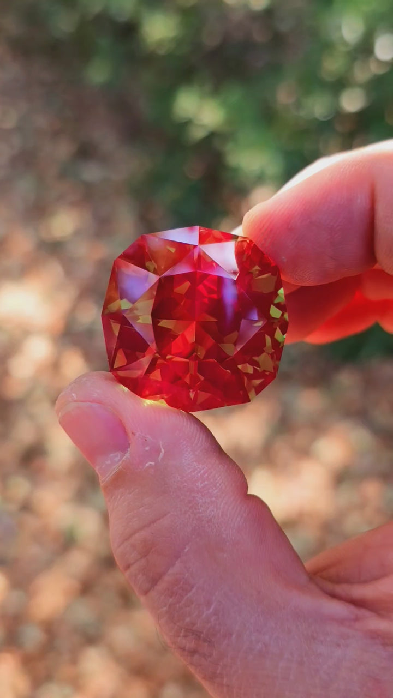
- How wide does the hand have to open to take the red gemstone at [194, 318]? Reply in plain English.
- I'd say 1.2 in.
